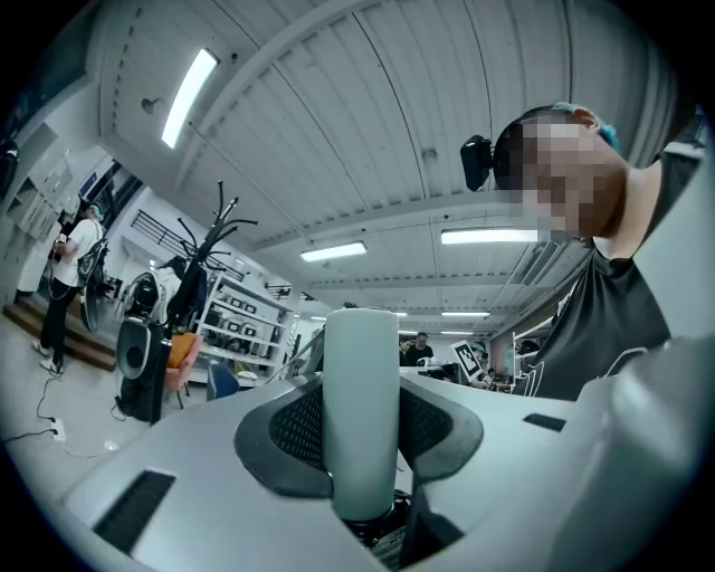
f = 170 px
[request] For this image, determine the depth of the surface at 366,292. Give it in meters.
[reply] 4.094 meters
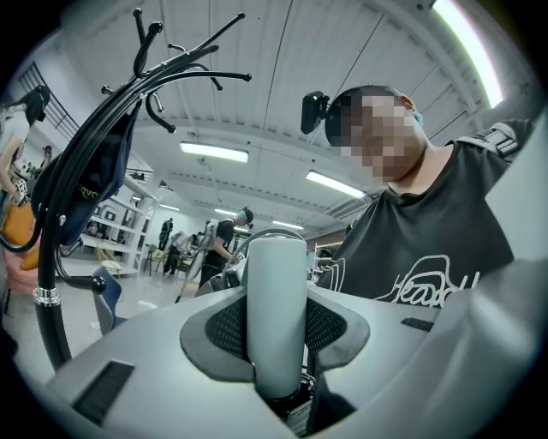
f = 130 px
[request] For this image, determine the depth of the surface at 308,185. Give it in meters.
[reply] 2.769 meters
